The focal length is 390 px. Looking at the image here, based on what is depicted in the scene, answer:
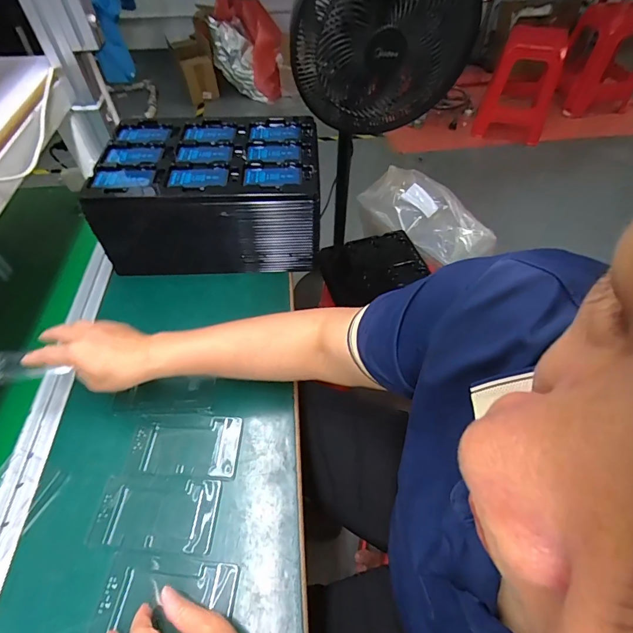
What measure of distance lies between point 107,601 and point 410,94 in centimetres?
92.0

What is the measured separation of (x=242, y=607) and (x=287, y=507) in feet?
0.317

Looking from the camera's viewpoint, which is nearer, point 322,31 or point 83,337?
point 83,337

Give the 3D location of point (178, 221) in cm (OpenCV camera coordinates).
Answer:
(-19.9, -13.7, 56.1)

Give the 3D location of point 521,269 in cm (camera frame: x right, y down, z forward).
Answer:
(12.9, -3.0, 24.5)

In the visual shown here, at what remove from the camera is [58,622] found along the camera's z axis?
367mm

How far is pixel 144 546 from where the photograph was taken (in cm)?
40.2

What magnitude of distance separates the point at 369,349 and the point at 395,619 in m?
0.346

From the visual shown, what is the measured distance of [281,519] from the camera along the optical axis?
42.4 centimetres

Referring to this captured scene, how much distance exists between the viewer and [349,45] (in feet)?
2.259

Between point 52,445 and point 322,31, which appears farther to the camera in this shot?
point 322,31

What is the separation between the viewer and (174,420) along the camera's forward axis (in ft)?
1.594

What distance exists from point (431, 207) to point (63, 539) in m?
0.947

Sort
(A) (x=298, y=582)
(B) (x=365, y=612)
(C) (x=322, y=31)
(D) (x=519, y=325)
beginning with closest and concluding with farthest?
(D) (x=519, y=325), (A) (x=298, y=582), (B) (x=365, y=612), (C) (x=322, y=31)

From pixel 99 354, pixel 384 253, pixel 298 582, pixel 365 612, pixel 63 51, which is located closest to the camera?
pixel 298 582

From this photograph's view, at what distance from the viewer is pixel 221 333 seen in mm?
452

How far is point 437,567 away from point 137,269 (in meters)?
0.570

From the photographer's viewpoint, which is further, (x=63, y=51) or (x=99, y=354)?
(x=63, y=51)

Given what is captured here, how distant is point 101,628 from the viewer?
361 millimetres

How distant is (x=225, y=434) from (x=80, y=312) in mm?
333

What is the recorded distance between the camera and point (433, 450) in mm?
307

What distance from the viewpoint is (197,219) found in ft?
1.829

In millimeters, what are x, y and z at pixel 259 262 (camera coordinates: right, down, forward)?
(-92, -87, 630)
